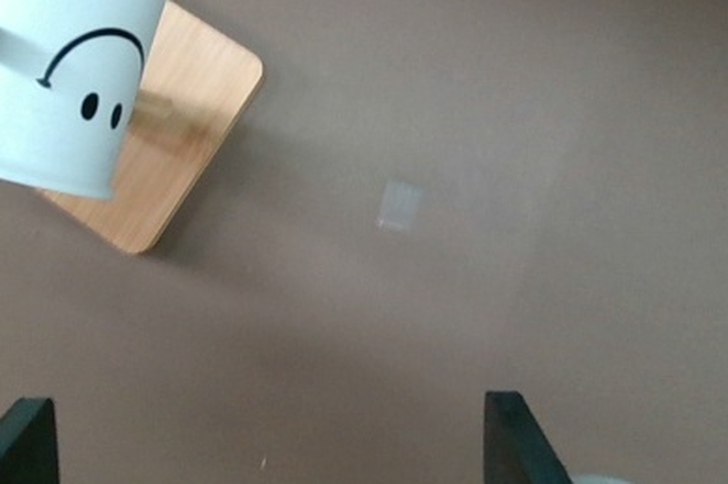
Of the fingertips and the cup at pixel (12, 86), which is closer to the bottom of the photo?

The fingertips are closer to the bottom edge than the cup at pixel (12, 86).

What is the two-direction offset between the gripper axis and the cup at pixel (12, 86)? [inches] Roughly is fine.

Go 3 inches left and 3 inches up.

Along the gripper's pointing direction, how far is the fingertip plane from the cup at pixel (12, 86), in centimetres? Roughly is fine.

6 centimetres ahead.

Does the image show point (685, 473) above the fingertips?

No.

